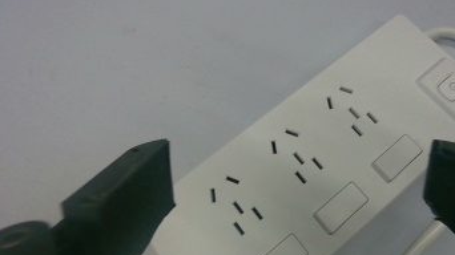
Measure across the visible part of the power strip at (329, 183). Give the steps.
Actual size ≈ 8.3 cm
Endpoints: (267, 113), (365, 223)
Apparent size = √((365 - 267)² + (223 - 113)²) = 147 px
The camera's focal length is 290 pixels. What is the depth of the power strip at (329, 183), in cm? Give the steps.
Depth = focal length × actual size / apparent size = 290 × 8.3 / 147 = 16.4 cm
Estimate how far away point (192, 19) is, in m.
0.228
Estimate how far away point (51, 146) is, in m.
0.200
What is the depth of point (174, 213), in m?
0.160
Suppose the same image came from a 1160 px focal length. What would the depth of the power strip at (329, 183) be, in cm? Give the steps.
Depth = focal length × actual size / apparent size = 1160 × 8.3 / 147 = 65.5 cm
